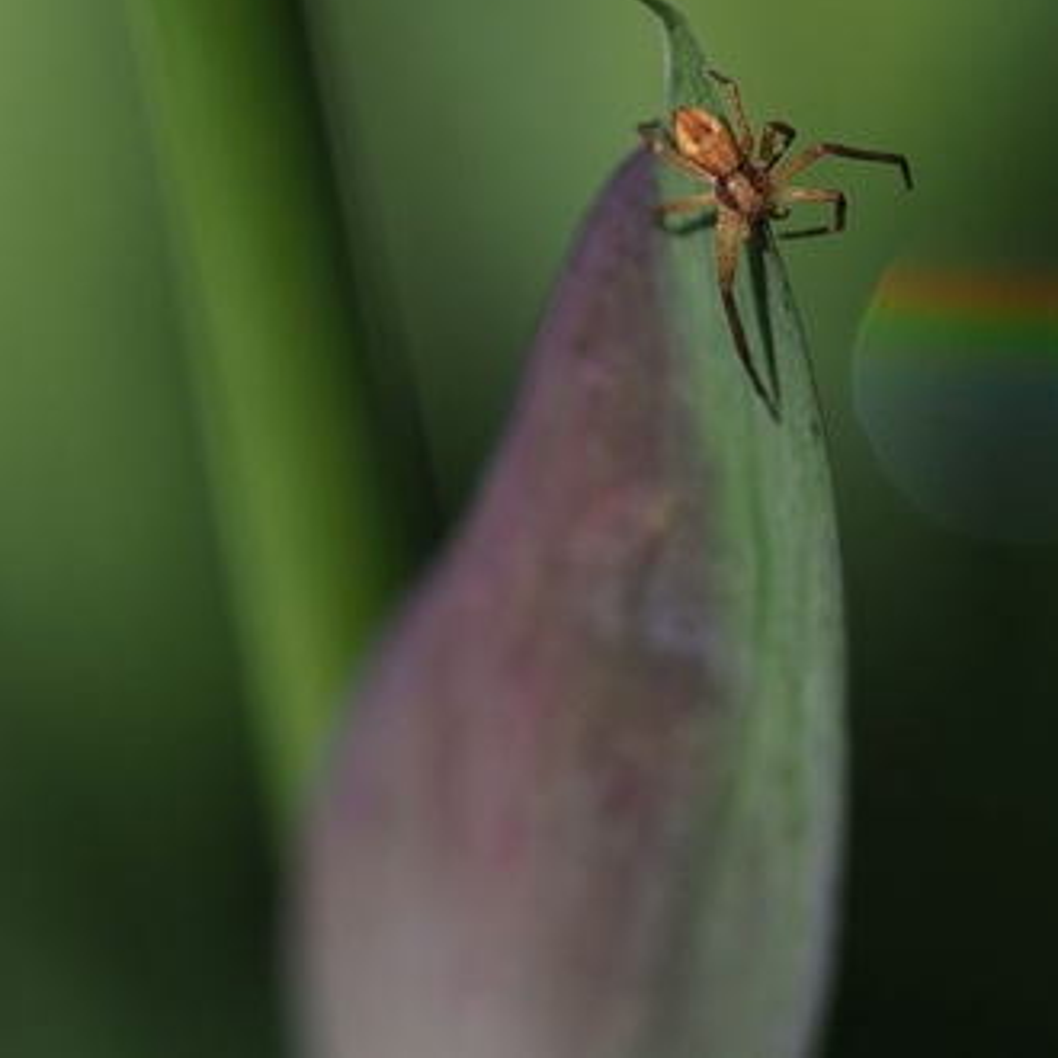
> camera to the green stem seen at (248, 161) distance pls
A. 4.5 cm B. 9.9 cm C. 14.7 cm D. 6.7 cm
C
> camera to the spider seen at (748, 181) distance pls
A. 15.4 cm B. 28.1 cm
A
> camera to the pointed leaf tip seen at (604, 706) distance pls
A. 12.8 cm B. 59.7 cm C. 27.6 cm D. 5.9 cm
A
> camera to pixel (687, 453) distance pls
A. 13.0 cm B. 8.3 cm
A
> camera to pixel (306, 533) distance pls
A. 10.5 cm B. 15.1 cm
B
